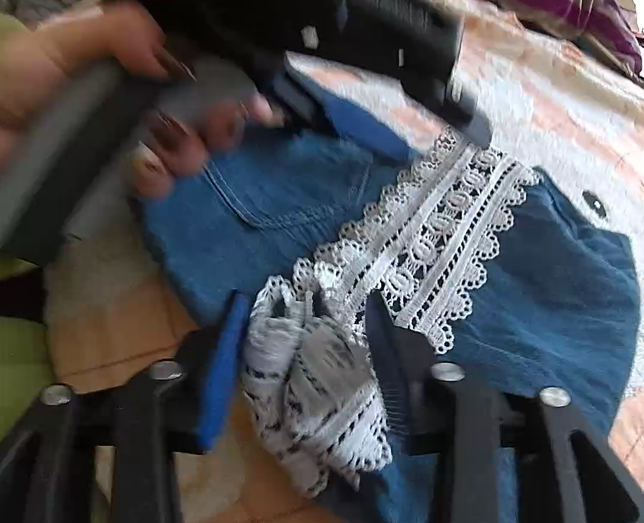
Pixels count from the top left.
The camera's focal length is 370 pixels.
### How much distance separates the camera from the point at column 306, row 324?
Estimated at 13.7 cm.

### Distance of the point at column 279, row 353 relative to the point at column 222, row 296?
I'd say 4.5 cm.

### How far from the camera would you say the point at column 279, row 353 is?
12.4 cm, roughly.

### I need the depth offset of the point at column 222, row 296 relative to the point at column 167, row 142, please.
3.3 cm farther.

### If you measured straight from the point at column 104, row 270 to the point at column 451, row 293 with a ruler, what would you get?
17.2 cm

